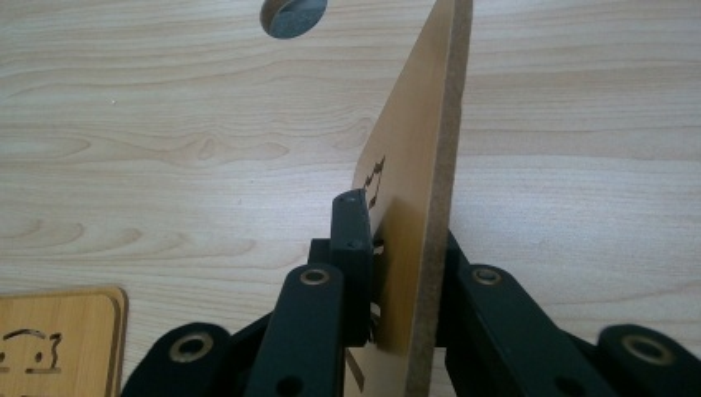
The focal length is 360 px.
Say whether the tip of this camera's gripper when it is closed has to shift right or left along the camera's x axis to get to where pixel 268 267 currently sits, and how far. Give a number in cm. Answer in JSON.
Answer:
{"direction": "left", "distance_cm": 5.4}

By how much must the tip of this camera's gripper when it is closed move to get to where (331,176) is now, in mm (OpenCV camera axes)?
(-19, -19, 93)

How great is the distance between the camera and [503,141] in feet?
0.60

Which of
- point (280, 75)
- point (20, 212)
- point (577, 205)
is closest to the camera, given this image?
point (577, 205)

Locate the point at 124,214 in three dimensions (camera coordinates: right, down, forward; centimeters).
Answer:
(-15.0, 1.1, 23.9)

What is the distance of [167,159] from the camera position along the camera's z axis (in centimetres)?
24.0

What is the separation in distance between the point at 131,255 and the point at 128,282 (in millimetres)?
17

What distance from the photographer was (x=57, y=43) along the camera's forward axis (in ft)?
1.00

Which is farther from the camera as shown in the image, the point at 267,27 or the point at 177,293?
the point at 267,27

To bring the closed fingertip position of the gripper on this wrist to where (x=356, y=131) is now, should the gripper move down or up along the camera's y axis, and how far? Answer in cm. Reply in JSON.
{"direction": "up", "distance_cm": 4.5}

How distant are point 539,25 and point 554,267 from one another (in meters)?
0.13

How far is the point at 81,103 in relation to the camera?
0.913 feet

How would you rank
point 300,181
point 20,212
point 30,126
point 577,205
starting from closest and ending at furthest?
point 577,205, point 300,181, point 20,212, point 30,126

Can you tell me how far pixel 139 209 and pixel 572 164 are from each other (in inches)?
10.06

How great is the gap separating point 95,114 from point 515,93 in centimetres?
29.3

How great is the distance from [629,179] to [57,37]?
1.404 ft

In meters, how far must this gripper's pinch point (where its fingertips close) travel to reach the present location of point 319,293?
0.05

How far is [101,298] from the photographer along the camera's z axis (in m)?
0.22

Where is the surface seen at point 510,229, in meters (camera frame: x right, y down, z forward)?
(0.077, 0.015, 0.173)

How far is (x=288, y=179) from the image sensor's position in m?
0.21

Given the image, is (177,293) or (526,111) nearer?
(526,111)

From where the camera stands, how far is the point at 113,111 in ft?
0.88

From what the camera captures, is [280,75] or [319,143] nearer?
[319,143]

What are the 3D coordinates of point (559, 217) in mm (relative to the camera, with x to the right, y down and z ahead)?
(99, 9, 168)

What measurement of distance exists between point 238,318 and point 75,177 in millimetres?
172

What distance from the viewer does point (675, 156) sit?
161mm

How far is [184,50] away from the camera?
263mm
